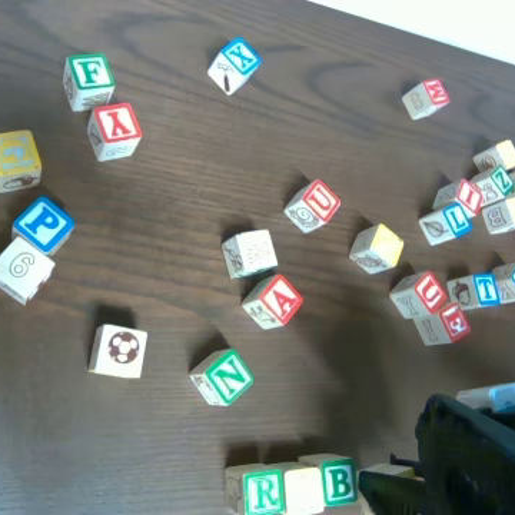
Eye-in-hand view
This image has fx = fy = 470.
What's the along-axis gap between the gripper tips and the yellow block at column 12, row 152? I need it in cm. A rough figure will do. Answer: 24
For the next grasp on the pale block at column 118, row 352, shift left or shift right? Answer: left
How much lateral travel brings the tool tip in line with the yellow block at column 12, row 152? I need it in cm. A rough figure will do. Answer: 12 to the left
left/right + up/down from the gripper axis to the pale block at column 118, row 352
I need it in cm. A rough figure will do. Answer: 5 to the left; 12 down
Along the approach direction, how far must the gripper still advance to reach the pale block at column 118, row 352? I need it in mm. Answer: 174
